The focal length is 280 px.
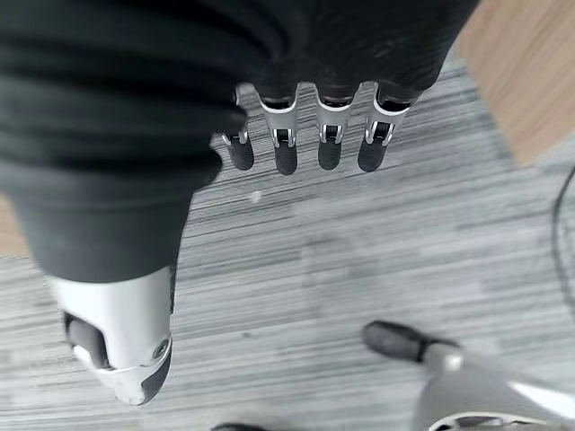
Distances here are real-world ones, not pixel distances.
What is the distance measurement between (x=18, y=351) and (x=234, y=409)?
611 millimetres

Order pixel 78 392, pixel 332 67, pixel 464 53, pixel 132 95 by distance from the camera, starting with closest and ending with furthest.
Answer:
pixel 132 95 → pixel 332 67 → pixel 464 53 → pixel 78 392

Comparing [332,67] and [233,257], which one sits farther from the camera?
[233,257]

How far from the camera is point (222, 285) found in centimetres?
64.3

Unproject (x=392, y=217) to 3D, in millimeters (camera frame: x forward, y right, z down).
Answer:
(578, 242, -21)

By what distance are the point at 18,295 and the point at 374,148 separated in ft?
3.234

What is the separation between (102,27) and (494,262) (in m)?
0.668

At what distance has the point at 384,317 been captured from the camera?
0.567 meters

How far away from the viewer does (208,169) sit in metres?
0.069

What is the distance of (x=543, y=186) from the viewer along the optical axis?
52.8 centimetres

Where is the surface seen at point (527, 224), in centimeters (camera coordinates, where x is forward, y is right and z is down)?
(52.9, 47.4, -0.7)

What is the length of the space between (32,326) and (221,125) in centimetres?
96.1

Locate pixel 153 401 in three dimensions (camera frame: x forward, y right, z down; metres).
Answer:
(0.654, -0.274, 0.398)

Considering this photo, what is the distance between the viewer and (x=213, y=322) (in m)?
0.639

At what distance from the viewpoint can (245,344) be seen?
24.39 inches

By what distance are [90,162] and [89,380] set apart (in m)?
0.859

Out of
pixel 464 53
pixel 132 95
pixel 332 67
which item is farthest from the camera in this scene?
pixel 464 53

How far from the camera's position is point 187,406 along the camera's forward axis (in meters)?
0.636

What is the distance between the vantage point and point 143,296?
2.80 inches

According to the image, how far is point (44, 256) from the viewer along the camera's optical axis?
61 mm

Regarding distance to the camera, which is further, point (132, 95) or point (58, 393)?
point (58, 393)

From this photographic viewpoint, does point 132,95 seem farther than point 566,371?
No

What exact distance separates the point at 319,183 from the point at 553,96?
15.87 inches
